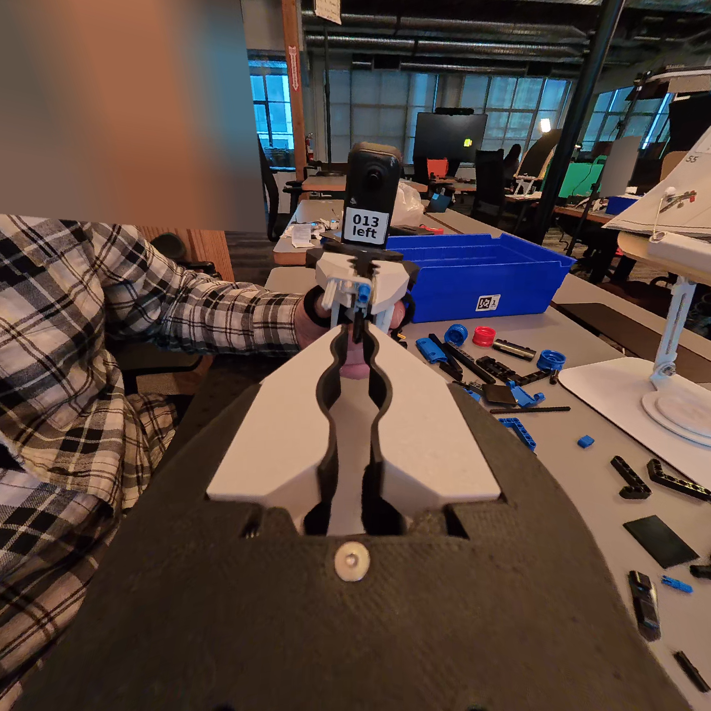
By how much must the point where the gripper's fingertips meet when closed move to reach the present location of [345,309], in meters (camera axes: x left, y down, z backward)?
(0.008, -0.021, -0.078)

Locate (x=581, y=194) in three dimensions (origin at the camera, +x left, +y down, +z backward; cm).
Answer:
(-165.4, -118.0, -218.3)

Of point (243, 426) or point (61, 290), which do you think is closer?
point (243, 426)

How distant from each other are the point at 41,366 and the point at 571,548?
1.055 ft

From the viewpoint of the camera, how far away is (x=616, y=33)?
185.41 inches

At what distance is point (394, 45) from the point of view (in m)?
4.983

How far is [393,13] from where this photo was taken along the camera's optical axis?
13.370 feet

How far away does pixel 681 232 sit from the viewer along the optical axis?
11.65 inches

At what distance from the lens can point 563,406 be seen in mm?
354

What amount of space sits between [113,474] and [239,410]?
23.8cm

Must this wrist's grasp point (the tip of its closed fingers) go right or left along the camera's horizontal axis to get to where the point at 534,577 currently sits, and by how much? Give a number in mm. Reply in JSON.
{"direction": "right", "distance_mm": 28}

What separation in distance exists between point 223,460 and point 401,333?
443 millimetres

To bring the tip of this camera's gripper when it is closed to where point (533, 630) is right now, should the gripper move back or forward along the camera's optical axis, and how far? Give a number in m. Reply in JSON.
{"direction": "back", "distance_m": 0.110}

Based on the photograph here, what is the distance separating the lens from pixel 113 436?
26.0 centimetres

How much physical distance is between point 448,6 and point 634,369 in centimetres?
597.0

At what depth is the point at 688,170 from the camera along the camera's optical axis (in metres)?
0.338

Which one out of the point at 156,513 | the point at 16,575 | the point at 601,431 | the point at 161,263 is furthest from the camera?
the point at 161,263

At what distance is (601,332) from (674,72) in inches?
81.55

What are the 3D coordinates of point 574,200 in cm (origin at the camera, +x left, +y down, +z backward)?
(-162.4, -114.7, -221.2)

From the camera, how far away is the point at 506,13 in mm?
4154

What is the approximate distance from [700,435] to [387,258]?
0.371 m

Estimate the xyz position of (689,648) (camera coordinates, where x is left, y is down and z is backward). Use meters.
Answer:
(-0.201, 0.176, -0.179)

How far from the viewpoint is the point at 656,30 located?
456.1cm

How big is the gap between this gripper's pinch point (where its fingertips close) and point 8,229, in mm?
265

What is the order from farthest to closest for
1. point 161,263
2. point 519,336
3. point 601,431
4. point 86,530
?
point 519,336, point 161,263, point 601,431, point 86,530

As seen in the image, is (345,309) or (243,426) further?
(345,309)

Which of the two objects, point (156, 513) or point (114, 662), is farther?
point (156, 513)
